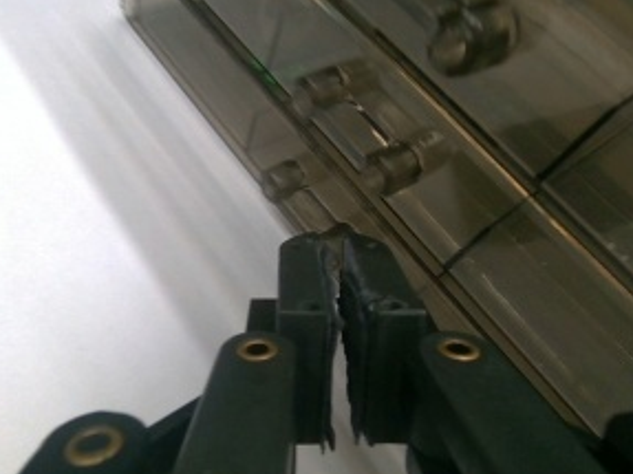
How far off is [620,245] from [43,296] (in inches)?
5.07

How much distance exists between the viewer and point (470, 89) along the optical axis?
3.40 inches

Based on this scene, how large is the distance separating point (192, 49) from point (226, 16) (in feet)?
0.085

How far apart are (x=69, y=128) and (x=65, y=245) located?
0.142 ft

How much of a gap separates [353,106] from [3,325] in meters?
0.101

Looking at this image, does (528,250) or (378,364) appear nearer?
(378,364)

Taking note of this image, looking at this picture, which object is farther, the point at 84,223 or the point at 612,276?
the point at 84,223

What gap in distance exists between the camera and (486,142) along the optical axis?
89 millimetres

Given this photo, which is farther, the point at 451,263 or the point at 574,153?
the point at 451,263

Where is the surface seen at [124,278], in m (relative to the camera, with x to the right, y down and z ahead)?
(-0.053, 0.012, 0.129)

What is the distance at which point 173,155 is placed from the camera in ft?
0.508

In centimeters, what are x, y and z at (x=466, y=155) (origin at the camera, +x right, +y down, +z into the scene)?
(2.9, -1.6, 9.4)

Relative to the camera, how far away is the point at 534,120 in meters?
0.082

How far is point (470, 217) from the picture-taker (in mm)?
100

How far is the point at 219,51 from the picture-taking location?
14.1cm

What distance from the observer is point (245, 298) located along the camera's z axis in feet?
0.446

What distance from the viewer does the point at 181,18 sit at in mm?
149

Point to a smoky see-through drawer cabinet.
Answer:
(539, 199)

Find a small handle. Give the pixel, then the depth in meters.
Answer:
(287, 177), 0.137 meters
